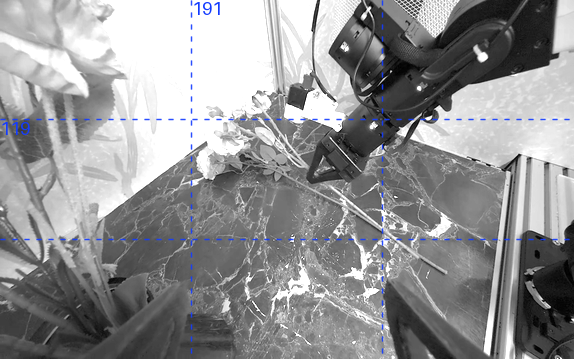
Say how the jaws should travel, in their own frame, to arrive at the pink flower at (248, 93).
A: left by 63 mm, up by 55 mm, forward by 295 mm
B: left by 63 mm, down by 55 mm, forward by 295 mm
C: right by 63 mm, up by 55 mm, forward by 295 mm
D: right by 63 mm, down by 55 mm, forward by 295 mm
A
